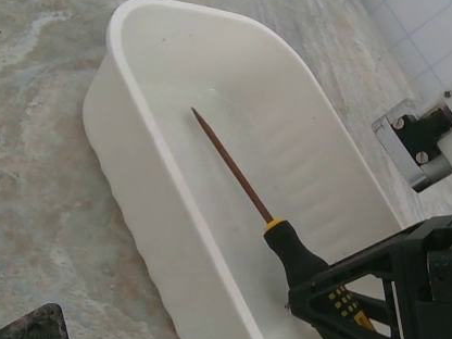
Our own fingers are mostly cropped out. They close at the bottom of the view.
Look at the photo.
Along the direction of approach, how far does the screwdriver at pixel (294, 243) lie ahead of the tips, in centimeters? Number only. 13.7
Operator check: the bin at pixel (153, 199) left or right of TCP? left
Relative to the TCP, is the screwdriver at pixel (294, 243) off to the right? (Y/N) Y
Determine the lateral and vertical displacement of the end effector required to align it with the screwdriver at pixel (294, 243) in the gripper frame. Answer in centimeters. 1.5 right and 7.7 down
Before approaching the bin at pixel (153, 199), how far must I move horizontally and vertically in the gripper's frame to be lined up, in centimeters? 5.2 left and 2.2 down
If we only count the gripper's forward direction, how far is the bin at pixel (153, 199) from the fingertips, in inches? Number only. 3.7
